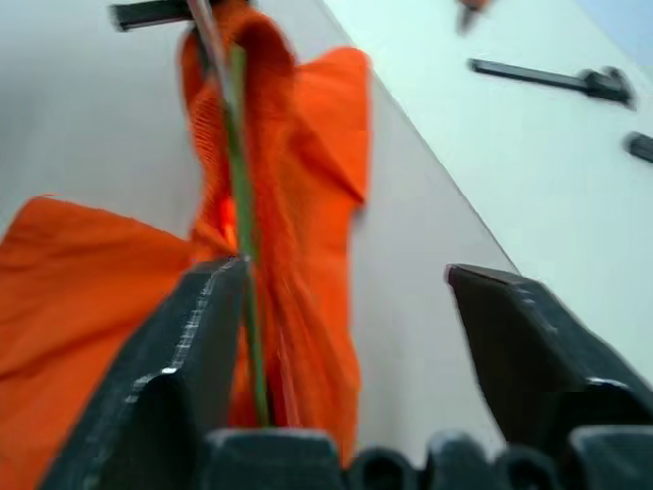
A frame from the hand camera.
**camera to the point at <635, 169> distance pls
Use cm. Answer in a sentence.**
The camera is 45.5 cm from the point at <635, 169>.

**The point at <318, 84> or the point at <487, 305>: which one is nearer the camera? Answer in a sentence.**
Pretty sure it's the point at <487, 305>.

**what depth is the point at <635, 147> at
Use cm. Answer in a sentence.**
It's roughly 45.9 cm from the lens.

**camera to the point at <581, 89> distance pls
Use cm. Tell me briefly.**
Roughly 48.8 cm from the viewpoint.

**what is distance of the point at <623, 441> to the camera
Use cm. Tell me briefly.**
5.3 cm from the camera.

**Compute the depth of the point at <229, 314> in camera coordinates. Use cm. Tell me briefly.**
Somewhere near 7.8 cm.

